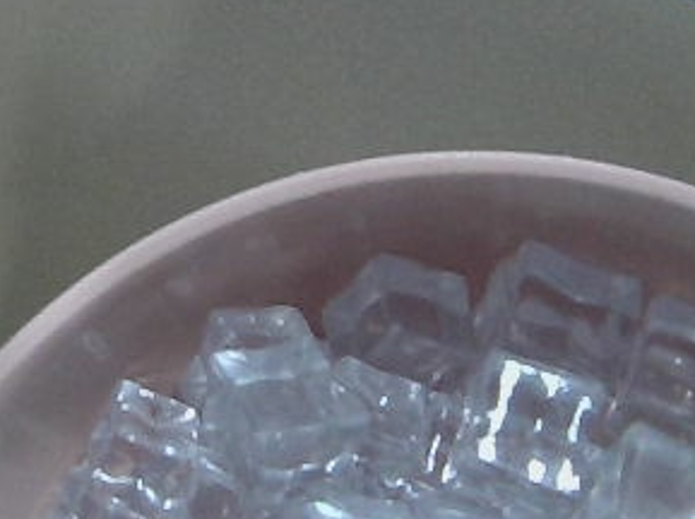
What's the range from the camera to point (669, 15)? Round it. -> Close to 28 centimeters.
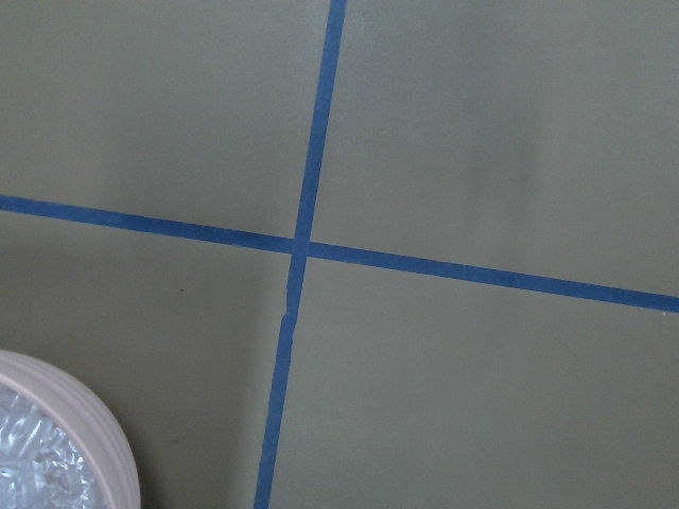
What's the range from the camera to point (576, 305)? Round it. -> Close to 32 centimeters.
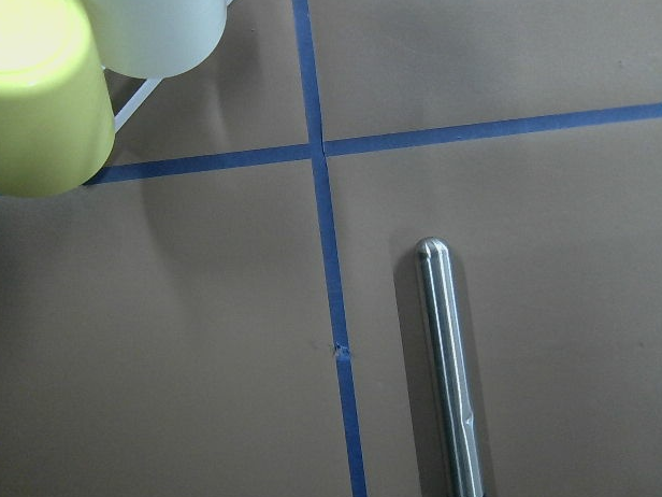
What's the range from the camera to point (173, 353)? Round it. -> Close to 33 centimeters.
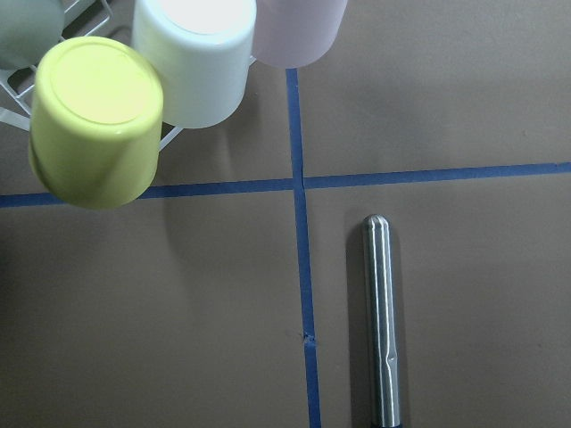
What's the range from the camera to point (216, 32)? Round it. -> Close to 20 centimeters.
